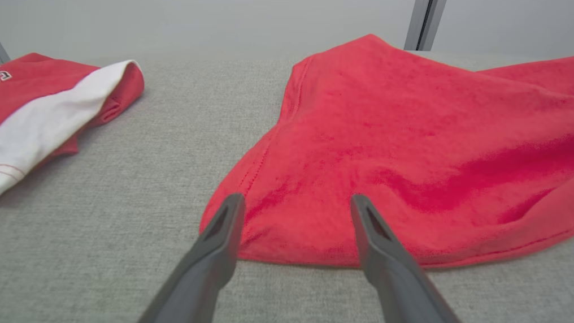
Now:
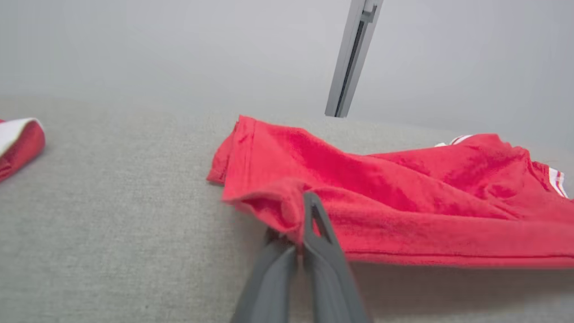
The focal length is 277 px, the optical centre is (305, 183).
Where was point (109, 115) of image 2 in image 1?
[195, 61]
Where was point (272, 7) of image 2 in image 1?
out of view
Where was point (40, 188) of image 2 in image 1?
[146, 123]
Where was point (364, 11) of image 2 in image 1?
out of view
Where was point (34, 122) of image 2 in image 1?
[133, 64]
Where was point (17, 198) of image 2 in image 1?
[128, 132]
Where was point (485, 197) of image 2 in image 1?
out of view
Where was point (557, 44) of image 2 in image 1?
out of view
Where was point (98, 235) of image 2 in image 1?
[204, 160]
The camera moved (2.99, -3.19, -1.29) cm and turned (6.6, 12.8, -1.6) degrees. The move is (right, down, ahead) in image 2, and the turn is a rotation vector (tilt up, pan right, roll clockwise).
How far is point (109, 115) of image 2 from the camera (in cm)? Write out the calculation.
Match in image 1: (195, 61)
Lens distortion: small
With the camera's turn undone = (195, 61) rotated by (-6.6, -12.8, 1.6) degrees = (126, 81)
Shift in y = 81 - 115 = -34 px
Pixels from centre = 81 - 183 = -102 px
Depth = (focal length × move down - pixels from centre × move ahead) / shift = (277 × (-3.19) - (-102) × (-1.29)) / (-34) = (-883.63 - 131.58) / (-34) = -1015.21 / (-34) = 29.9 cm
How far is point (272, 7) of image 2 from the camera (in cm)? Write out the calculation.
Match in image 1: out of view, so can't triangulate
Estimated depth ≈ 57.6 cm
